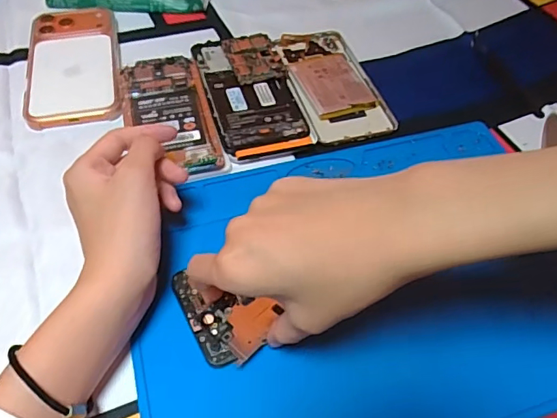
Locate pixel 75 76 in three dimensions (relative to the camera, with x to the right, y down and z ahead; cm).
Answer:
(-18.6, -12.1, 44.4)

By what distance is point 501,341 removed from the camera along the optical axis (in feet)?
1.020

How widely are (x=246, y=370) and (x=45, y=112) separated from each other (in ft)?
0.918

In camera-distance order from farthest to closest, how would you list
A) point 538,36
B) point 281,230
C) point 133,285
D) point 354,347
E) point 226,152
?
point 538,36
point 226,152
point 354,347
point 133,285
point 281,230

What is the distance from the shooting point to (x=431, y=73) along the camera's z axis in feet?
1.530

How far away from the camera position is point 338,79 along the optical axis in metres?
0.458

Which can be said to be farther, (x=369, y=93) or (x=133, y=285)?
(x=369, y=93)

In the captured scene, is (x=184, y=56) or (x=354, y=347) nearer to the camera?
(x=354, y=347)

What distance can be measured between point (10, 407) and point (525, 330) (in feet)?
0.983

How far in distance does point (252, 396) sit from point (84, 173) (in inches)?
6.64

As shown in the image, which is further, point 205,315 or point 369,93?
point 369,93

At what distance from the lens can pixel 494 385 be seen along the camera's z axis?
294mm

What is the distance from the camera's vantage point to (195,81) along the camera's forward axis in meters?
0.433

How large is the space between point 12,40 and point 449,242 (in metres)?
0.488

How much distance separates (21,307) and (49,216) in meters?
0.074

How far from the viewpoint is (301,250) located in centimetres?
22.1

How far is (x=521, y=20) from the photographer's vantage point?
54.0 cm

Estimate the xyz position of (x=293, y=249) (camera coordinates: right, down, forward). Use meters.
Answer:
(0.007, 0.018, 0.223)

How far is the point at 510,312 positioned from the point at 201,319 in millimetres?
205

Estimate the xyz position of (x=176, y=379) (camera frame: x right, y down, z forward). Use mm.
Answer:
(-61, 101, 289)

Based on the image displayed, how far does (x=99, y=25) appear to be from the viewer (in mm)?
490

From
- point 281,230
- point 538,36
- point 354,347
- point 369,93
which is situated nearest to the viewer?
point 281,230

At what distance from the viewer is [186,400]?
283mm
